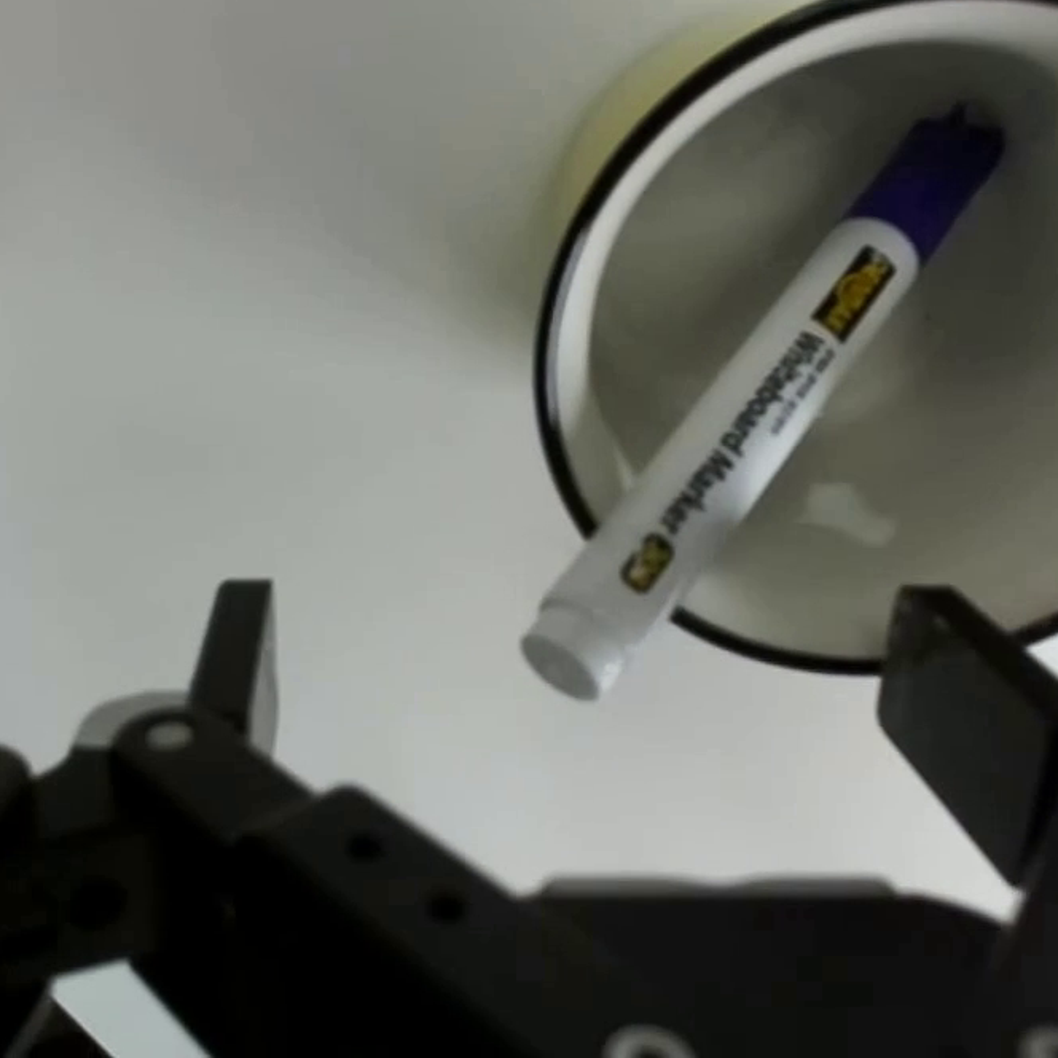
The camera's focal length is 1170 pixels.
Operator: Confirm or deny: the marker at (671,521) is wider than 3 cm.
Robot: no
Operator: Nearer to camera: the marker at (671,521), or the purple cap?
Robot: marker
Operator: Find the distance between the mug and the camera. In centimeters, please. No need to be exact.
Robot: 19
